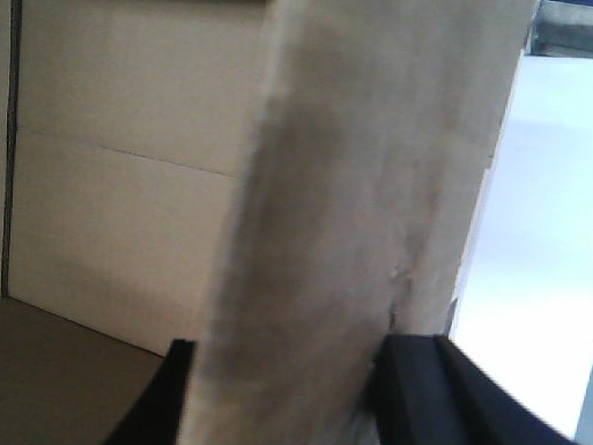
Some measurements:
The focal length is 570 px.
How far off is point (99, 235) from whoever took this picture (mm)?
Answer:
Somewhere near 380 millimeters.
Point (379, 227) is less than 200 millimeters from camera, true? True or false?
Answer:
True.
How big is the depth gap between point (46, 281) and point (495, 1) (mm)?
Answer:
It's 261 millimeters farther away.
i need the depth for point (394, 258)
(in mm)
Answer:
I'd say 112 millimeters.
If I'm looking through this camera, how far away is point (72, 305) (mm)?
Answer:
The depth is 393 millimeters.
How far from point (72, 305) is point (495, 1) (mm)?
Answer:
Somewhere around 342 millimeters.
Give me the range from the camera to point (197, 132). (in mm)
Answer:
Its depth is about 346 millimeters.
